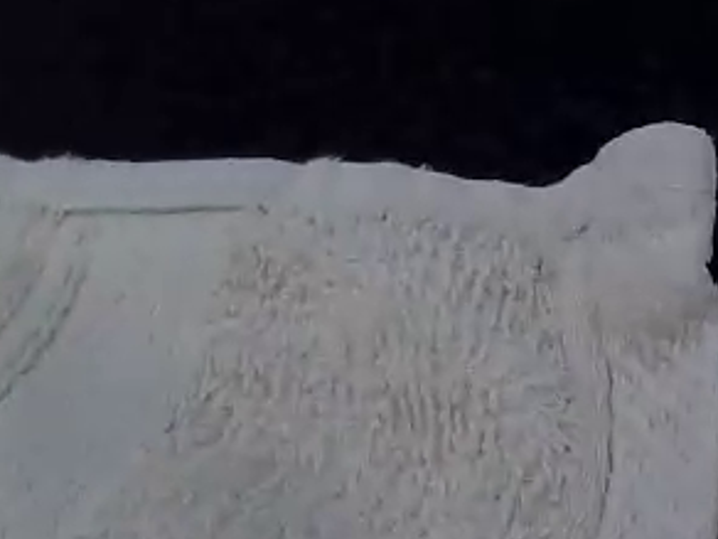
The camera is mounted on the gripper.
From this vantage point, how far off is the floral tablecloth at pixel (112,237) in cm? not in the image
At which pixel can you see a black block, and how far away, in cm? not in frame
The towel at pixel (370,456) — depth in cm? approximately 13.8 cm
